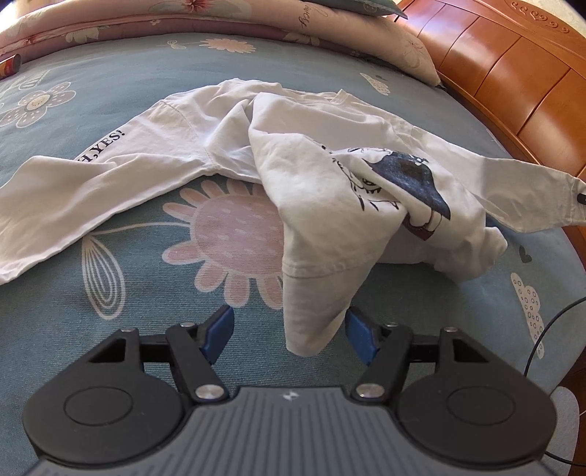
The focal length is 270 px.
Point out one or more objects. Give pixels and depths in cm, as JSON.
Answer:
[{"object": "white shirt", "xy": [329, 175], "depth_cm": 14.5}, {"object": "bed", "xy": [128, 311], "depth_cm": 16.2}]

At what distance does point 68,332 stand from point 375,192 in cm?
22.4

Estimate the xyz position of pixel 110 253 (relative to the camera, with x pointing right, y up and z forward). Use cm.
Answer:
(-14.0, -0.5, 18.2)

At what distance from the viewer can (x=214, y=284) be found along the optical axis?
19.1 cm

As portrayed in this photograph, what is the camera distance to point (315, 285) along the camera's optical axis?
143mm

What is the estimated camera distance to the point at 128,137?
25.7 centimetres

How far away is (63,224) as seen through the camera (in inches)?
6.81

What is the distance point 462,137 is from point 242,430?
0.748 metres

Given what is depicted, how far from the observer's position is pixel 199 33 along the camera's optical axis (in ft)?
1.958

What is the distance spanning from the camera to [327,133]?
0.296 meters

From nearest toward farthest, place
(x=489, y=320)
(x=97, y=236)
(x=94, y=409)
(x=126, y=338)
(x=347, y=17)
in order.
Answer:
(x=94, y=409)
(x=126, y=338)
(x=97, y=236)
(x=489, y=320)
(x=347, y=17)

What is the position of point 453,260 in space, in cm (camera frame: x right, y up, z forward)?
(13.8, -1.1, 20.1)

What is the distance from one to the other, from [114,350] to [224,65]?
54.6 cm

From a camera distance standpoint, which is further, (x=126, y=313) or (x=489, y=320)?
(x=489, y=320)

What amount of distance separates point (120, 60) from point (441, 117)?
801mm

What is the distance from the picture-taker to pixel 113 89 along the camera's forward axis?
12.63 inches

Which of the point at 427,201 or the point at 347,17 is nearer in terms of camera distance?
the point at 427,201

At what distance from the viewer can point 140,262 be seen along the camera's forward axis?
7.26 inches
